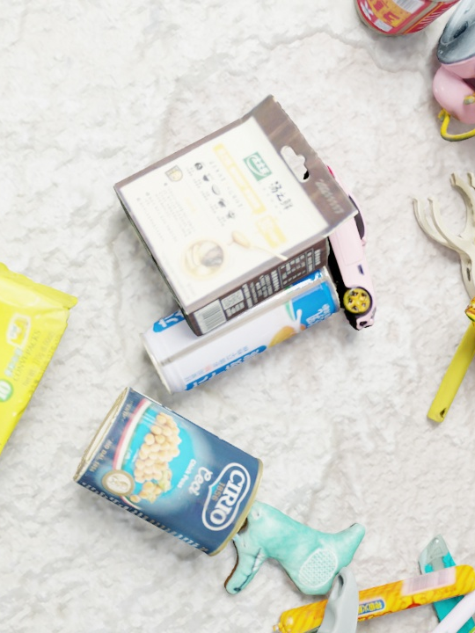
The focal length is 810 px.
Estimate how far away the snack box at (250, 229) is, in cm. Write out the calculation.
Edges: (155, 263), (326, 166)
True size ~ 13.1 cm
Size in pixels = sqrt((326 - 155)**2 + (263 - 166)**2) = 197 px
Distance from the camera = focal length * true size / size in pixels = 810 * 13.1 / 197 = 53.9 cm
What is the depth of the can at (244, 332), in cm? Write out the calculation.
Edges: (152, 365), (329, 273)
True size ~ 14.0 cm
Size in pixels = sqrt((329 - 152)**2 + (365 - 273)**2) = 199 px
Distance from the camera = focal length * true size / size in pixels = 810 * 14.0 / 199 = 57.0 cm
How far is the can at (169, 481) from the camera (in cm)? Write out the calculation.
Edges: (95, 434), (247, 517)
True size ~ 11.9 cm
Size in pixels = sqrt((247 - 95)**2 + (517 - 434)**2) = 173 px
Distance from the camera = focal length * true size / size in pixels = 810 * 11.9 / 173 = 55.7 cm
